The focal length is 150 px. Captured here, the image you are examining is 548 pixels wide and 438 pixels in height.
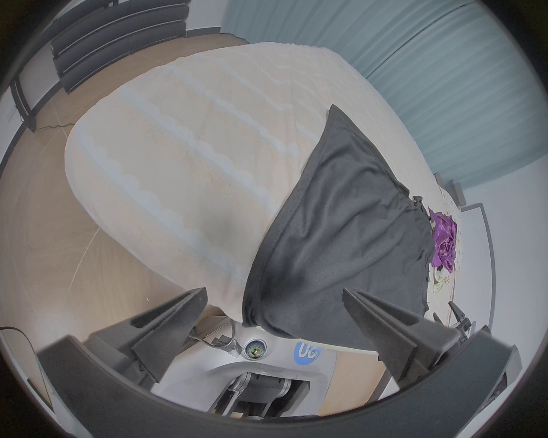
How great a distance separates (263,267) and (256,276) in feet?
0.03

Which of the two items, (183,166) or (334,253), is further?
(334,253)

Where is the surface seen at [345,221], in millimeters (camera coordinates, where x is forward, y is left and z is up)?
(189, -98, -4)

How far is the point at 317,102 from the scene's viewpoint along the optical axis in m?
0.26

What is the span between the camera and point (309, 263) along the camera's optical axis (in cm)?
15.3

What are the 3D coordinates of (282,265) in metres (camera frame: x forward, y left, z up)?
(0.144, -0.009, -0.047)

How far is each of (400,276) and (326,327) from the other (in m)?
0.22

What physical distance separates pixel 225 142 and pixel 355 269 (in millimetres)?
227

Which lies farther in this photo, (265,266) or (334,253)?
(334,253)

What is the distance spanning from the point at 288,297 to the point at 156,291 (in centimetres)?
52.8

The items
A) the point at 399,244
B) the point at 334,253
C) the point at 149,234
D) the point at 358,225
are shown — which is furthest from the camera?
the point at 399,244

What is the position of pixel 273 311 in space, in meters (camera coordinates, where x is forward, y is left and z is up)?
(0.131, 0.000, -0.091)

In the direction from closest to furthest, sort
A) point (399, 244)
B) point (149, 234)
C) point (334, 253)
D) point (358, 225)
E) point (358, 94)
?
point (149, 234) → point (334, 253) → point (358, 225) → point (399, 244) → point (358, 94)

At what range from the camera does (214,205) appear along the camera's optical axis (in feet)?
0.43

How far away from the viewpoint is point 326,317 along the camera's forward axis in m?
0.15

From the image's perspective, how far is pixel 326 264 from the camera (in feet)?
0.53

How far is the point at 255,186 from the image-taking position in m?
0.15

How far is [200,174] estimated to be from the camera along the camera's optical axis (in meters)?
0.13

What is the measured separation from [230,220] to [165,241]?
2.46 inches

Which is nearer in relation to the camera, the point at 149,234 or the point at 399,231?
the point at 149,234

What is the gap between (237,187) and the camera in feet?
0.48

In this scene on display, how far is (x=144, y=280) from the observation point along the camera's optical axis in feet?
1.29

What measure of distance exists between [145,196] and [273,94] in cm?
24.6
